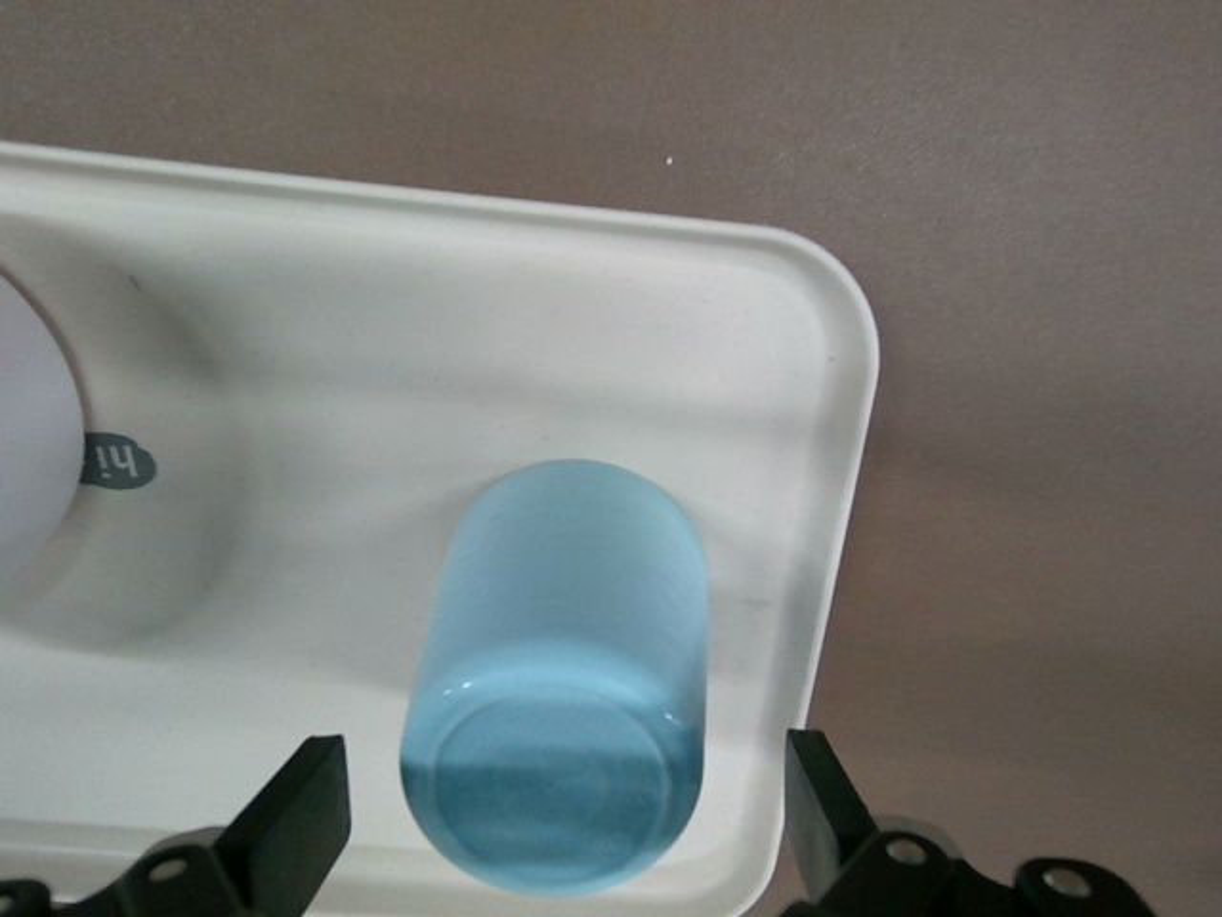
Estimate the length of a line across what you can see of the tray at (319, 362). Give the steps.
Real span ≈ 21.1 cm
Edges: (65, 522), (835, 570)
Apparent span = √((835 - 65)² + (570 - 522)²) = 771 px
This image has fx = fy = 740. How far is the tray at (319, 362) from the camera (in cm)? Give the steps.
Distance = focal length × real span / apparent span = 740 × 21.1 / 771 = 20.3 cm
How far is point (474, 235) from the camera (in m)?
0.18
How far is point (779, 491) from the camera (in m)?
0.20
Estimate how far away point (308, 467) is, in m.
0.20
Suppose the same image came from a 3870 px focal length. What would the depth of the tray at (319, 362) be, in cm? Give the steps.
Distance = focal length × real span / apparent span = 3870 × 21.1 / 771 = 105.9 cm
